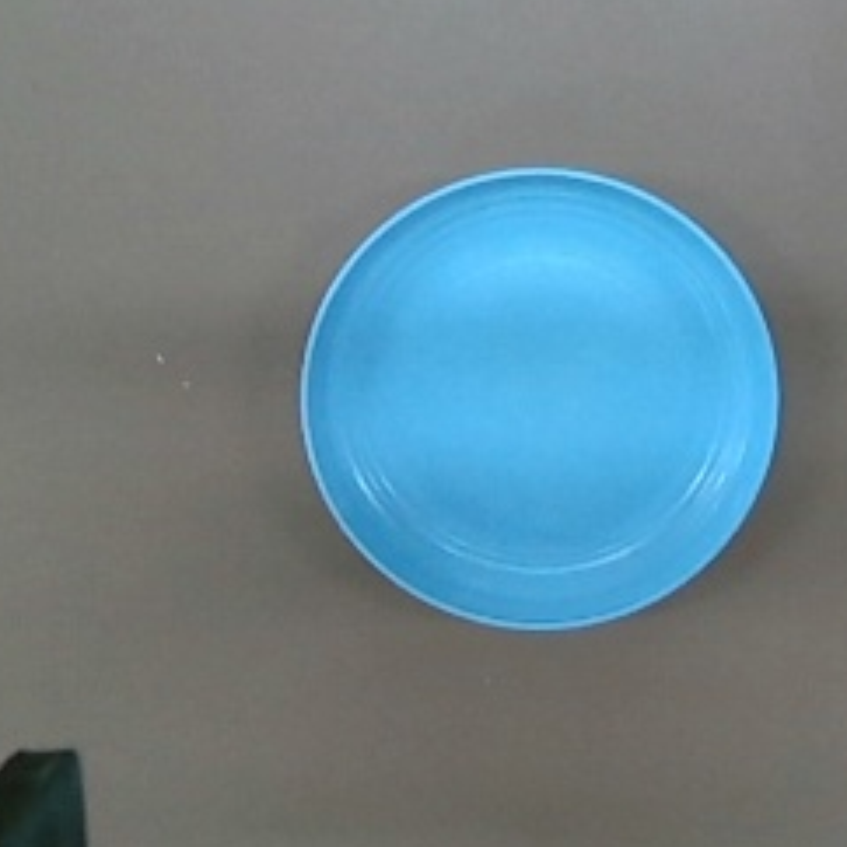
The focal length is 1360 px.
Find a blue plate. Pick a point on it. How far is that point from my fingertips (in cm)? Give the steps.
Where the fingertips would meet: at (489, 780), depth ≈ 16.4 cm
Blue plate: at (544, 383), depth ≈ 58.0 cm
Forward = object depth − fingertip depth = 58.0 − 16.4 = 41.6 cm
Right of the fingertips ≈ -0.3 cm
Down from the fingertips ≈ -1.3 cm
Total distance = √(forward² + right² + down²) = √(41.6² + (-0.3)² + (-1.3)²) = 41.6 cm
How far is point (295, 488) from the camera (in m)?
0.59
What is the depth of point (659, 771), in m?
0.62
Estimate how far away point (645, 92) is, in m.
0.57
